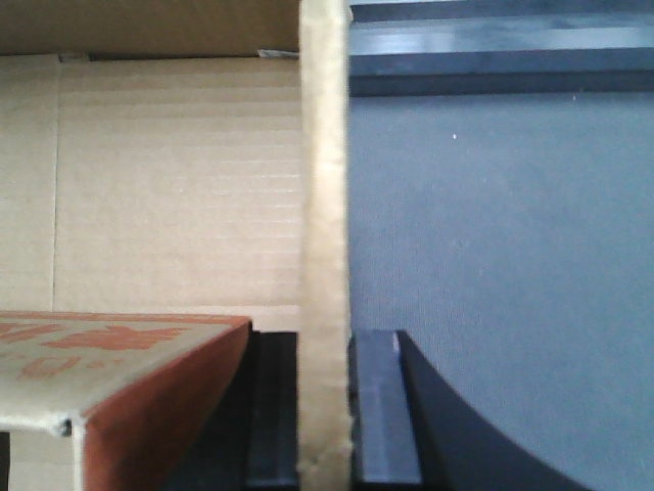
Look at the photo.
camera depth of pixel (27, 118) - 0.28 m
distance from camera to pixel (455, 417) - 0.08 m
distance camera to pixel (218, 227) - 0.27 m
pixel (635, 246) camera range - 0.55 m
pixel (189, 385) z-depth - 0.14 m
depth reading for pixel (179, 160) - 0.27 m
